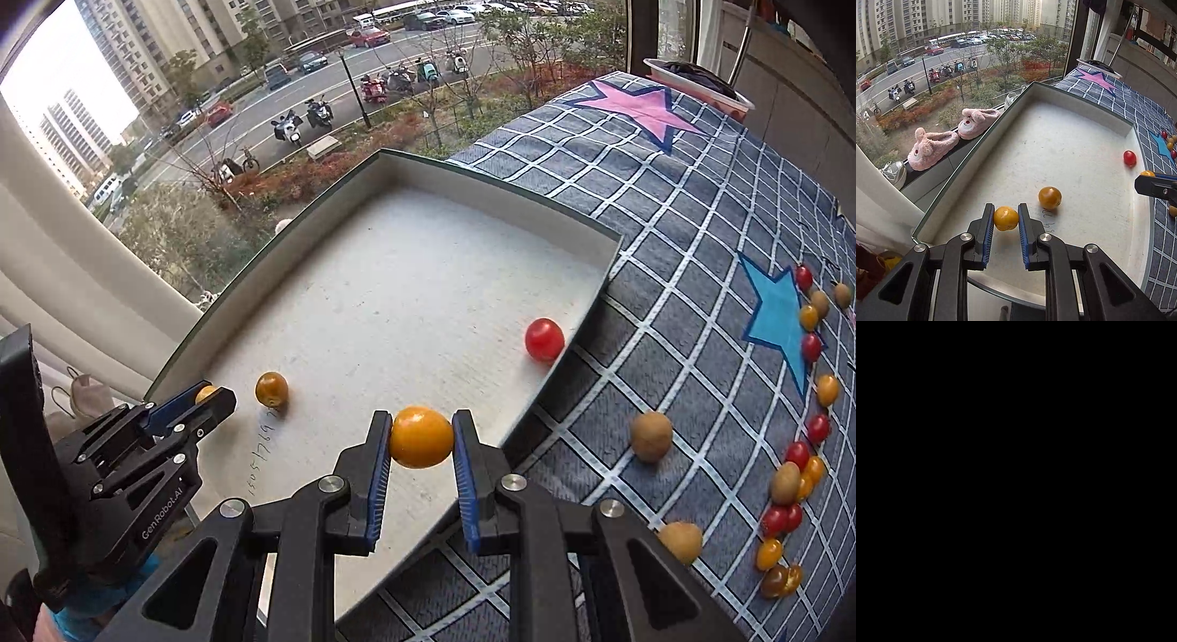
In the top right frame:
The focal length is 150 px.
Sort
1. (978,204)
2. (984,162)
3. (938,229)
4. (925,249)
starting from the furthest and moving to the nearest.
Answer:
1. (984,162)
2. (978,204)
3. (938,229)
4. (925,249)

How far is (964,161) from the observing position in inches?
5.04

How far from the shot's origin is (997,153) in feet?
0.584

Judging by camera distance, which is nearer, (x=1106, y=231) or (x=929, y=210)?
(x=929, y=210)

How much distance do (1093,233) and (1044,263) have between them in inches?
3.60

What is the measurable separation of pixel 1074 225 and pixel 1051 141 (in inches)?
4.45

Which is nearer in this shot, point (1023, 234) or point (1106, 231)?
point (1023, 234)

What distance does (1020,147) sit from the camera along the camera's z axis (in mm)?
188

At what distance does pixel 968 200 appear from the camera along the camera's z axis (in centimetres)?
13.9

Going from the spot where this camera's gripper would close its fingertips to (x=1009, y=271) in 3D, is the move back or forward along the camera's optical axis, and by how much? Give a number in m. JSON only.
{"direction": "back", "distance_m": 0.027}

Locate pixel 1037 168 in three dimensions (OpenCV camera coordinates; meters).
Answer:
(0.024, 0.009, 0.169)

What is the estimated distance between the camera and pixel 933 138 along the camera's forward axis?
1.930 ft

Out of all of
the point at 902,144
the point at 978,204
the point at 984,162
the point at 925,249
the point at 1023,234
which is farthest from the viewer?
the point at 902,144

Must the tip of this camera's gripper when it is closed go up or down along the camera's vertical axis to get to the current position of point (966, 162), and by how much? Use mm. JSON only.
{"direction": "up", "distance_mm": 40}

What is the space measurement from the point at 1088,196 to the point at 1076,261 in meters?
0.105

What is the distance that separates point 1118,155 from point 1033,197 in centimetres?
16.2

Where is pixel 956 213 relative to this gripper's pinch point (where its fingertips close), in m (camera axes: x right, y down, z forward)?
(-0.047, 0.007, 0.000)

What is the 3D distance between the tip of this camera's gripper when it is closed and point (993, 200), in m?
0.019

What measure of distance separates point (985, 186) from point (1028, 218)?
0.219 feet

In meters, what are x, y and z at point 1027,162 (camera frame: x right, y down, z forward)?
(0.013, 0.003, 0.173)

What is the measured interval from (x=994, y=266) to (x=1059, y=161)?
0.437ft

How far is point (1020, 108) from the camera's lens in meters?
0.217

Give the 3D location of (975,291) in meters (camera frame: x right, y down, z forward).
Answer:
(-0.032, 0.108, 0.087)

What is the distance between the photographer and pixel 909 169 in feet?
1.787

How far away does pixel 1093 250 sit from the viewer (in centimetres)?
6.2

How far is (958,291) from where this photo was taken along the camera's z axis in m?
0.039

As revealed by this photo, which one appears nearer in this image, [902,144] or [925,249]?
[925,249]
